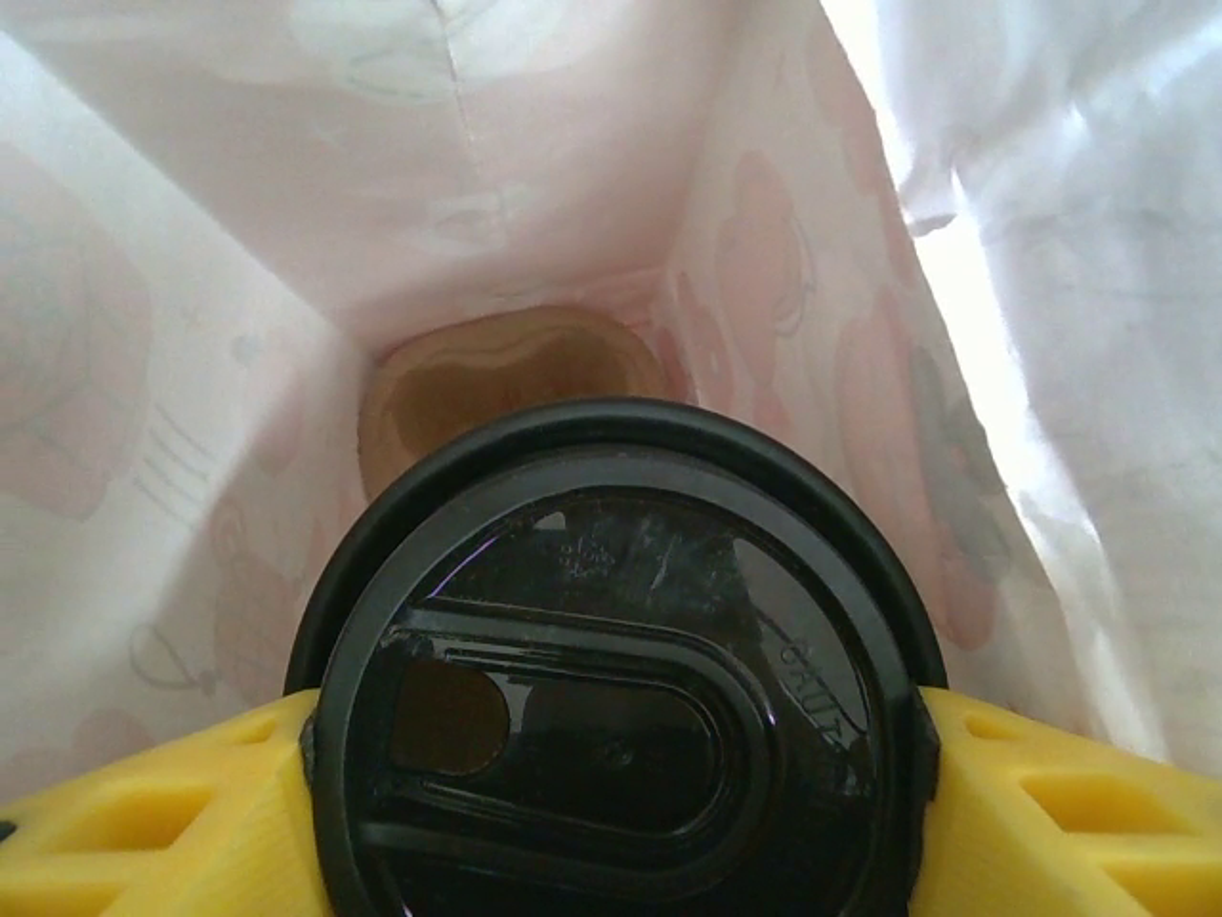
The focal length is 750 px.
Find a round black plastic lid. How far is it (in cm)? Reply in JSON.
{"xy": [621, 648], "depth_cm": 8.8}
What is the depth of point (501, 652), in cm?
8.8
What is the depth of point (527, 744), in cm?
8.7
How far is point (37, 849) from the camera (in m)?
0.061
